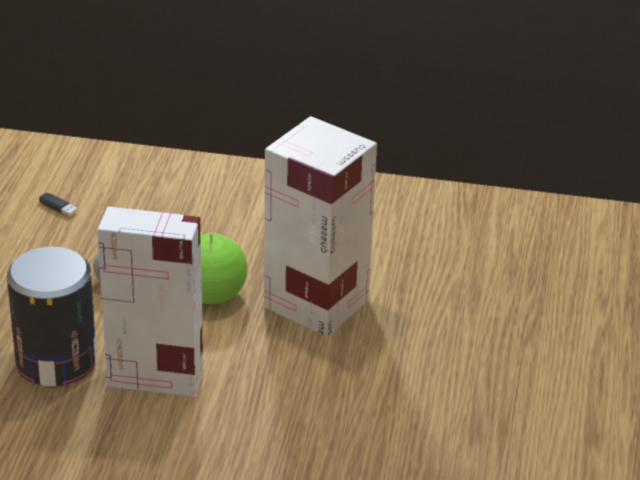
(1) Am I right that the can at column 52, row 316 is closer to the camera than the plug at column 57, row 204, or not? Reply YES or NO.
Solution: YES.
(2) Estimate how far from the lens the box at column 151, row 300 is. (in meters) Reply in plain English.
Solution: As far as I can tell, the box at column 151, row 300 is 1.54 m from the camera.
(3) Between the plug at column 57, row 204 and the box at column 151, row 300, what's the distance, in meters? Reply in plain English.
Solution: Measured point to point, the plug at column 57, row 204 and the box at column 151, row 300 are 0.32 m apart.
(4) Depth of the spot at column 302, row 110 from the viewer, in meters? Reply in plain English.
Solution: The spot at column 302, row 110 has a depth from the camera of 2.15 m.
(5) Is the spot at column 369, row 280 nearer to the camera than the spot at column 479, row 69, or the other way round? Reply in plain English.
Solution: The spot at column 479, row 69 and the spot at column 369, row 280 differ in depth, and the closer of them is the spot at column 369, row 280.
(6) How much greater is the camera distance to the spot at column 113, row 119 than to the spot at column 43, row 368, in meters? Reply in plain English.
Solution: The spot at column 113, row 119 is farther from the camera than the spot at column 43, row 368 by 0.62 m.
